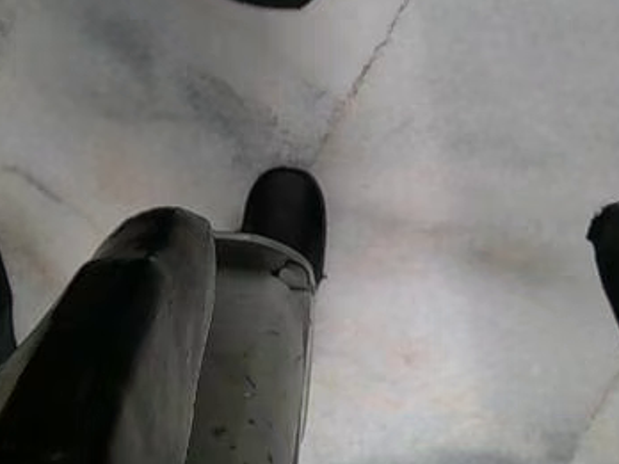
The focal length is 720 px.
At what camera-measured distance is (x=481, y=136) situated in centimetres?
61.4

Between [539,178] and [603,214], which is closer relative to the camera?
[603,214]

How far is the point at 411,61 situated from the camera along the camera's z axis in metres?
0.598

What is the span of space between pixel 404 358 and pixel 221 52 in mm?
311

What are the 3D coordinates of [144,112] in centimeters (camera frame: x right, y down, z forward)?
(-14.0, -10.2, 60.6)

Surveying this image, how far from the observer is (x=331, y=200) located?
2.060 ft

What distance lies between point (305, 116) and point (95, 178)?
0.191 metres

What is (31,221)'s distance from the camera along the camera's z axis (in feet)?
2.089

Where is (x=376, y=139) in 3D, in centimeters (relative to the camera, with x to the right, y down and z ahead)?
(5.7, -8.0, 61.4)

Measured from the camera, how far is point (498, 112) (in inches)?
24.00

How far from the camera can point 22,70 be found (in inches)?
23.65

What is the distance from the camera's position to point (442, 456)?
0.678 m

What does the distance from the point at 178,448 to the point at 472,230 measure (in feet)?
1.877

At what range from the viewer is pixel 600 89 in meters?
0.608

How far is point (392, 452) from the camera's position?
678 mm

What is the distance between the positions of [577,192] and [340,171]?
0.206 meters

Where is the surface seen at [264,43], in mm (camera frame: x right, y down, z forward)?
(-38, -158, 589)

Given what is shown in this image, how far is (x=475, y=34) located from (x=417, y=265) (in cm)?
20.5

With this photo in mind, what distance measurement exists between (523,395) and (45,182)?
46.4 centimetres

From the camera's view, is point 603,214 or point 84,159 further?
point 84,159
